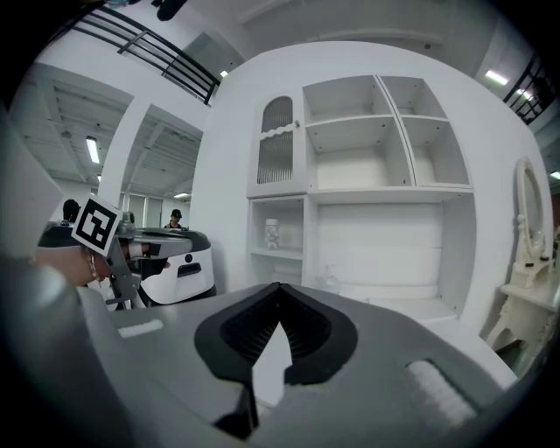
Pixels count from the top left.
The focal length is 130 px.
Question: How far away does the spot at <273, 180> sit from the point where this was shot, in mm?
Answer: 543 millimetres.

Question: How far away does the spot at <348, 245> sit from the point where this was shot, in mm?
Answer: 619 millimetres.

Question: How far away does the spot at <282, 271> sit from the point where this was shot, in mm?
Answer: 764 millimetres.

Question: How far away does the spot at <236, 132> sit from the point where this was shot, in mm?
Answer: 1033 millimetres.

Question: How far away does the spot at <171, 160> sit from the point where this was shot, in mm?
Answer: 2314 millimetres.

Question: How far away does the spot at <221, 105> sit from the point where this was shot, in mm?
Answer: 1257 millimetres.

